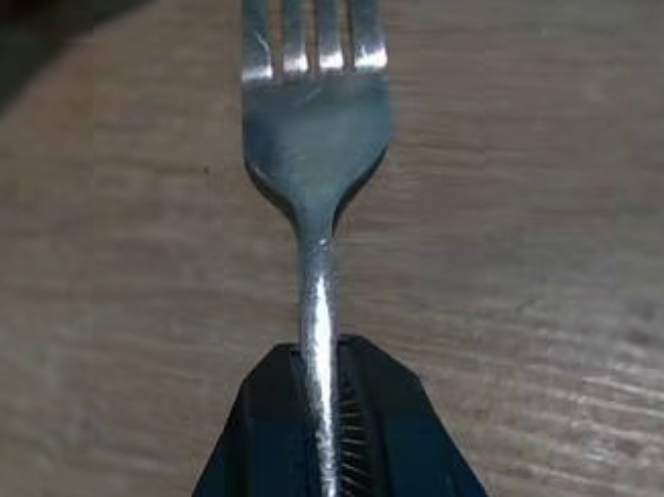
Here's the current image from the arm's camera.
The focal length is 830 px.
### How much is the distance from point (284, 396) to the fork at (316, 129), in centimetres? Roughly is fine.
Somewhere around 5 centimetres.

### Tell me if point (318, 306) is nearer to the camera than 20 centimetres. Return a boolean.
True

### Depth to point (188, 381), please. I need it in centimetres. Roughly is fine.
Around 12 centimetres.

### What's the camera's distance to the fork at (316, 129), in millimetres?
123 millimetres or so.

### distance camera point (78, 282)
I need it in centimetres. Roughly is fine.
The camera is 13 centimetres from point (78, 282).

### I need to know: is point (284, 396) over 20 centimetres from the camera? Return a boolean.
False

